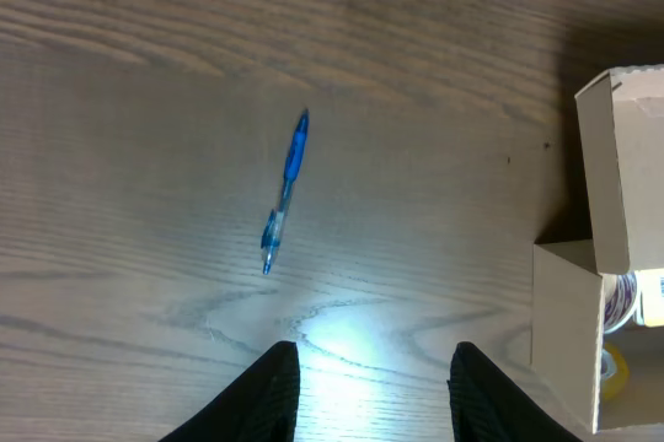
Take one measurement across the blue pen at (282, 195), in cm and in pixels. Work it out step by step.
True size ~ 14.7 cm
Endpoints: (263, 271), (305, 109)
Size in pixels = sqrt((305 - 263)**2 + (271 - 109)**2) = 167 px
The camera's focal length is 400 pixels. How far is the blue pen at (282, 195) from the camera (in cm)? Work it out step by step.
Depth = focal length * true size / size in pixels = 400 * 14.7 / 167 = 35.2 cm
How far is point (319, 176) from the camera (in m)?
0.35
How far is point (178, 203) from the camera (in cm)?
34.3
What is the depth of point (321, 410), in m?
0.40
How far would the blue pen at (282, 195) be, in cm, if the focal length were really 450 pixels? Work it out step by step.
Depth = focal length * true size / size in pixels = 450 * 14.7 / 167 = 39.6 cm
